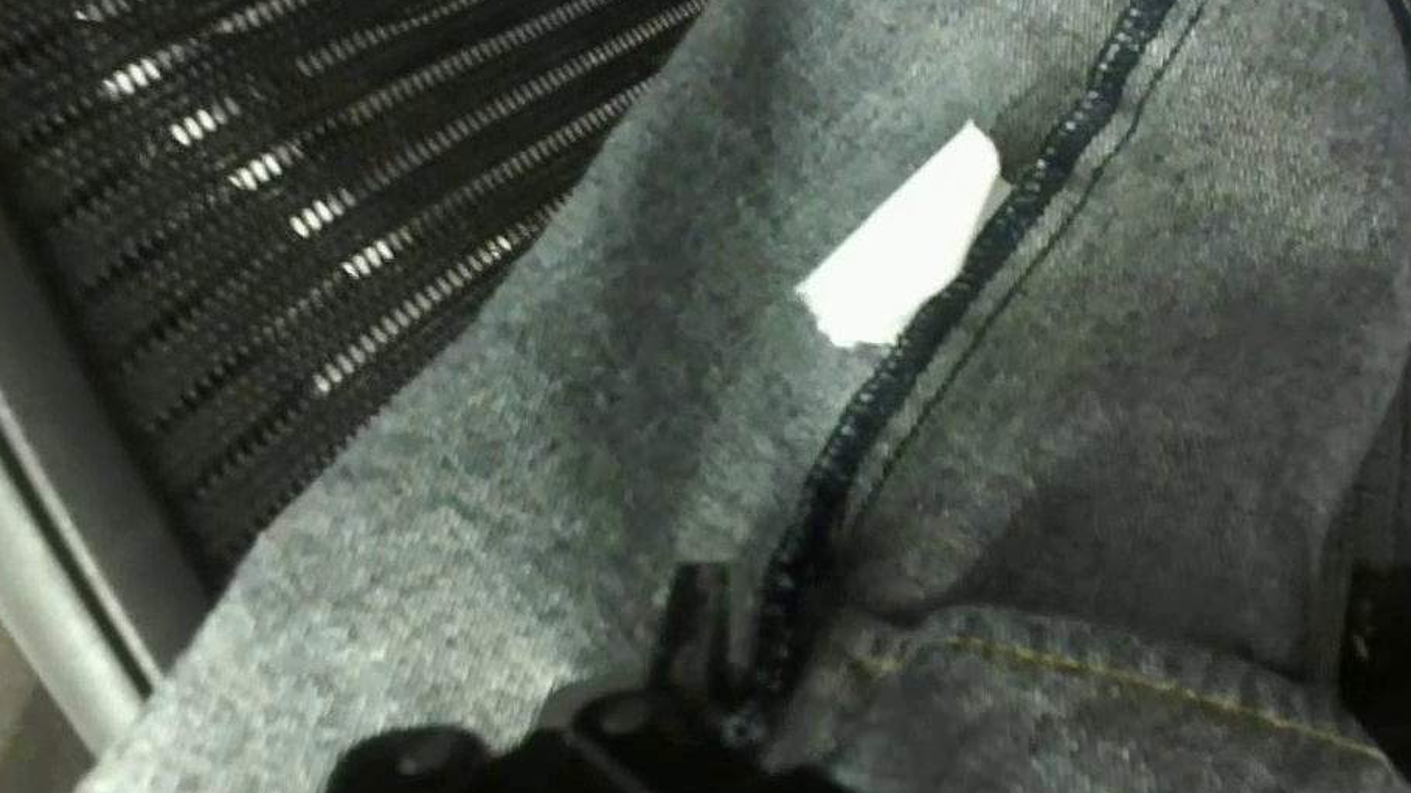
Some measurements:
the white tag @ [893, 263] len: 4.2 cm
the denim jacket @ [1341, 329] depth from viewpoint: 18.5 cm
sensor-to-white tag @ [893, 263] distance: 18.7 cm
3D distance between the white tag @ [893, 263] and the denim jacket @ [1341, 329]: 7.4 cm
